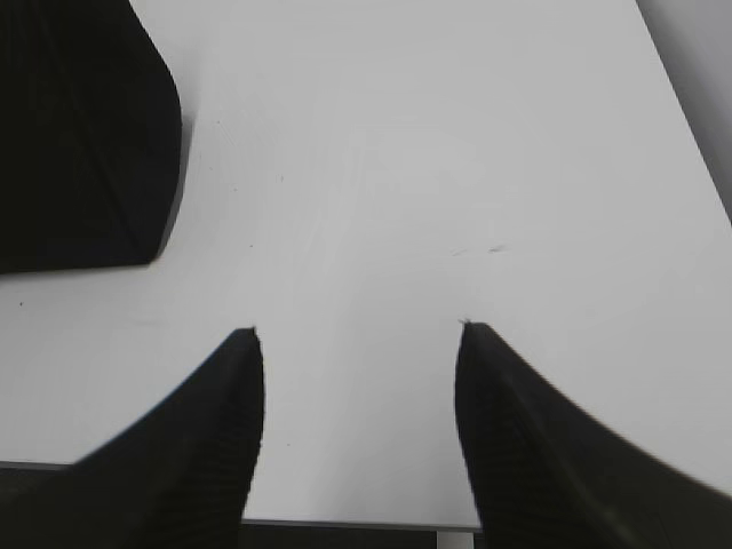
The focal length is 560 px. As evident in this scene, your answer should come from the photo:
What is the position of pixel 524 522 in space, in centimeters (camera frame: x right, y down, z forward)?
(2.2, 3.9, 8.2)

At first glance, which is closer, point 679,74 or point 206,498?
point 206,498

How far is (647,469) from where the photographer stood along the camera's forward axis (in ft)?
0.23

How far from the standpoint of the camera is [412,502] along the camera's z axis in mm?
306

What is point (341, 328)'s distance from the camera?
361 mm

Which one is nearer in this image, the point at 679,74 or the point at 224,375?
the point at 224,375

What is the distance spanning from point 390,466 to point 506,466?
0.24 m

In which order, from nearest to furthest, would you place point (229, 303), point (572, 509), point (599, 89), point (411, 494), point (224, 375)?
point (572, 509) < point (224, 375) < point (411, 494) < point (229, 303) < point (599, 89)

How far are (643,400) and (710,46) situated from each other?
35.6 centimetres

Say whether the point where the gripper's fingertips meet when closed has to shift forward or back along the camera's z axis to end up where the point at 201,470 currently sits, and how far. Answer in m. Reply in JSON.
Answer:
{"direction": "back", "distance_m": 0.045}

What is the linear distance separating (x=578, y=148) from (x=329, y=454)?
306 mm

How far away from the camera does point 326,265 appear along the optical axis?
1.270 feet

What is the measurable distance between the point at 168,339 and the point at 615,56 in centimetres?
45.1

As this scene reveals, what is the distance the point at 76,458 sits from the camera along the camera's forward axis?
315 mm

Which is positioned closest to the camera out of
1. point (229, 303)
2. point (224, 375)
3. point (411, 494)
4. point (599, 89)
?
point (224, 375)

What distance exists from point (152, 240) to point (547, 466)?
1.155 feet

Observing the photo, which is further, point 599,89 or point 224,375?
point 599,89

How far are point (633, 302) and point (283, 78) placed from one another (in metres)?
0.33

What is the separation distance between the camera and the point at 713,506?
6.2 cm

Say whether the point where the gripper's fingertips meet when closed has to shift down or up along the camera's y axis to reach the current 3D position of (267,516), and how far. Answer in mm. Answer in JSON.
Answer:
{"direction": "down", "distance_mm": 114}

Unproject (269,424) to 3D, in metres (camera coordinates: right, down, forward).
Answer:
(-0.058, 0.099, 0.327)

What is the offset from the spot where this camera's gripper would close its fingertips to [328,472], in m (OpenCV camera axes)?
(-0.021, 0.096, 0.192)

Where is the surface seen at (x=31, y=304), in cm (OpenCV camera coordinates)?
(-21.8, 3.3, 36.7)

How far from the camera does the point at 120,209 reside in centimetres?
34.5

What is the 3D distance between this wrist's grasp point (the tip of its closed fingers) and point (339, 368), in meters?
0.23

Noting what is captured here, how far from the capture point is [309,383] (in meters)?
0.34

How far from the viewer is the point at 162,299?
0.37m
